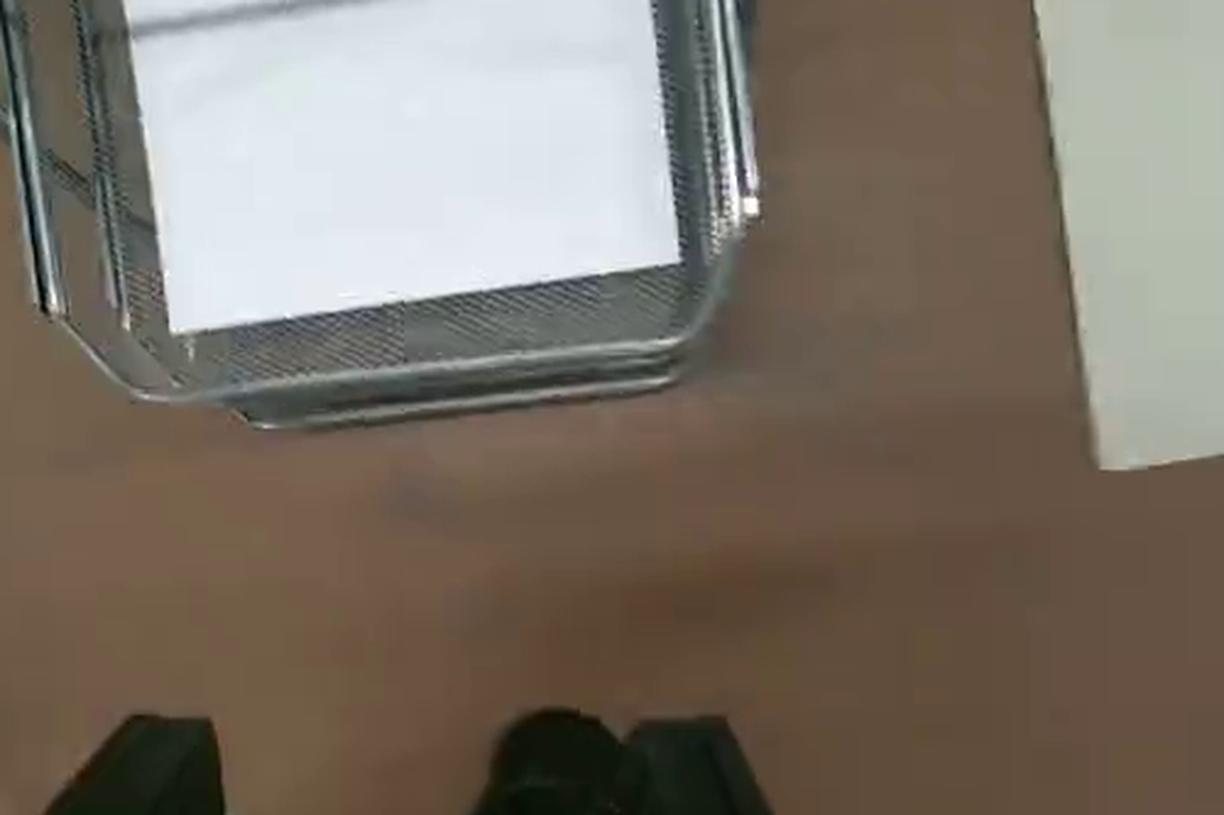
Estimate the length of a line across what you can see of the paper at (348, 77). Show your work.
Physical span ~ 21.0 cm
Opposite edges: (139, 107), (653, 34)
Apparent span = sqrt((653 - 139)**2 + (107 - 34)**2) = 519 px
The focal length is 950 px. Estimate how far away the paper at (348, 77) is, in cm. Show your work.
Depth = focal length * physical span / apparent span = 950 * 21.0 / 519 = 38.4 cm
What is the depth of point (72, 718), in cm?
59.6
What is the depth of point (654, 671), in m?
0.54
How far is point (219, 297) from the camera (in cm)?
39.1
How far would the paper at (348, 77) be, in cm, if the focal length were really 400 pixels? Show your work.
Depth = focal length * physical span / apparent span = 400 * 21.0 / 519 = 16.2 cm
